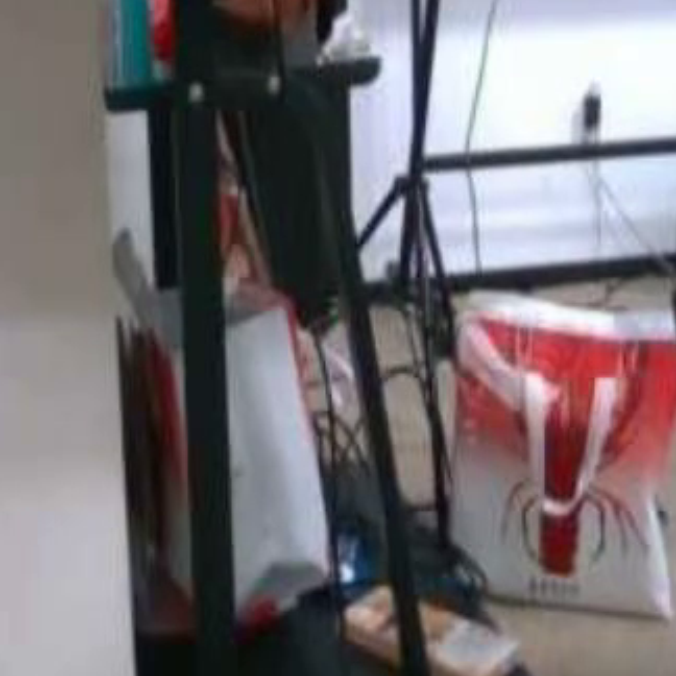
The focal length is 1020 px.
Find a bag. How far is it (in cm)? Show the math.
Position in the image: (566, 403)
Endpoints: (455, 449), (665, 460)
Apparent span = sqrt((665 - 455)^2 + (460 - 449)^2) = 210 px
Real span: about 26.4 cm
Depth = focal length * real span / apparent span = 1020 * 26.4 / 210 = 128.2 cm
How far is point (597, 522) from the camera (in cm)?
133.1
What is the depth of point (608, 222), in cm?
307.4
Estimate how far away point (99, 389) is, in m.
0.848
